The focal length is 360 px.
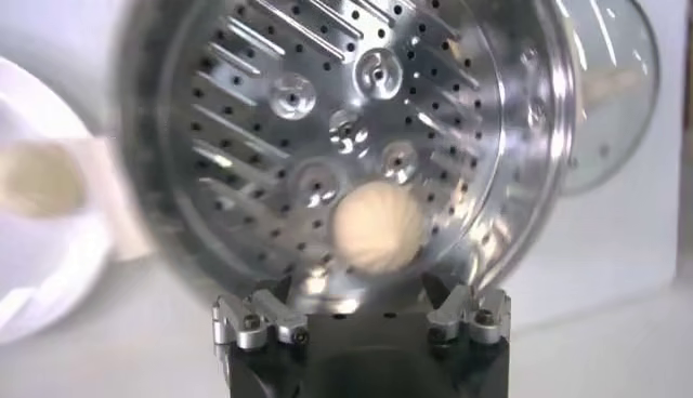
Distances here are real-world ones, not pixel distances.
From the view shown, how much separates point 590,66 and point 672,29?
5.64 inches

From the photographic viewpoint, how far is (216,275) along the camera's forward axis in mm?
248

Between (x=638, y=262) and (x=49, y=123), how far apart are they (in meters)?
0.837

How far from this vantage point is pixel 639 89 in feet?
1.705

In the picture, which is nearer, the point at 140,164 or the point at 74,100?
the point at 140,164

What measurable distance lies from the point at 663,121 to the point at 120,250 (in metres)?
0.722

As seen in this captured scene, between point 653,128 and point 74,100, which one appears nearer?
point 74,100

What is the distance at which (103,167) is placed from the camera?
219 millimetres

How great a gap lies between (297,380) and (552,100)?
0.251m

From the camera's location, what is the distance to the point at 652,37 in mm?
509

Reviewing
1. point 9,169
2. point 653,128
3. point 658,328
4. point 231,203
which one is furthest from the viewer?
point 658,328

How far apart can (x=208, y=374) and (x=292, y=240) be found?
28.7cm

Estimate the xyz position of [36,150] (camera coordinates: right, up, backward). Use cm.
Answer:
(-32.5, 5.7, -36.7)

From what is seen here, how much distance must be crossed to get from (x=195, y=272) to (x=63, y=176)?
0.846 feet

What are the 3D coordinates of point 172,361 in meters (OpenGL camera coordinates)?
(-0.226, -0.200, -0.453)

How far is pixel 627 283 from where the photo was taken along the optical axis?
588 millimetres

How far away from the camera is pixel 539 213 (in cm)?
26.2

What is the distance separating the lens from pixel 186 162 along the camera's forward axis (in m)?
0.266

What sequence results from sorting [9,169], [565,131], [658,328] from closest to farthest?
[565,131] → [9,169] → [658,328]

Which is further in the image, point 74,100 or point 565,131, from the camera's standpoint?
point 74,100

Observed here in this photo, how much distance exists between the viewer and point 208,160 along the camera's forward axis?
0.277 metres

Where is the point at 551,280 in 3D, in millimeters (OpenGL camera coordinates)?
(316, -117, -553)

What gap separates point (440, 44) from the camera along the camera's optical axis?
0.976 feet
